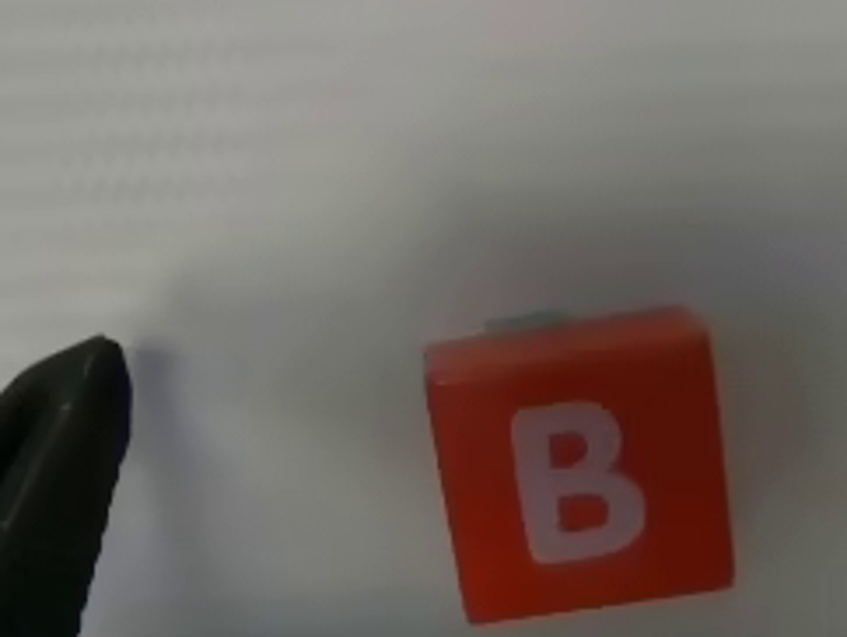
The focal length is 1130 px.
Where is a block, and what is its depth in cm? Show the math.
Location: (572, 407)
Endpoints: (443, 485), (724, 444)
Apparent size = sqrt((724 - 443)^2 + (485 - 444)^2) = 284 px
Physical size ≈ 2.9 cm
Depth = focal length * physical size / apparent size = 1130 * 2.9 / 284 = 11.5 cm
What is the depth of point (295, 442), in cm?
13.4
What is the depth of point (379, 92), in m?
0.123
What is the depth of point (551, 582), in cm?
11.9
